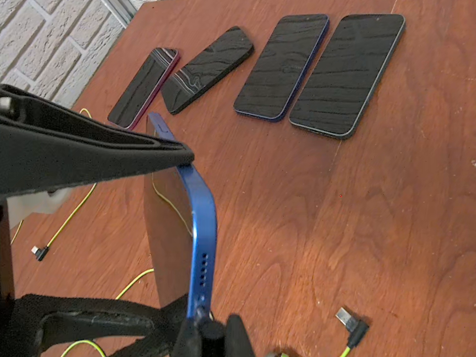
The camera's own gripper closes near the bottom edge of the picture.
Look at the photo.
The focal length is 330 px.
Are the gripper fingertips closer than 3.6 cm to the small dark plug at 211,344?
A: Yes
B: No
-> A
